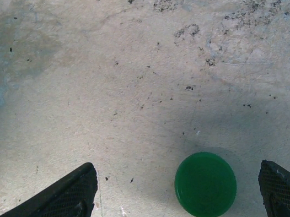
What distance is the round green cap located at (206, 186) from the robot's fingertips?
About 46 mm
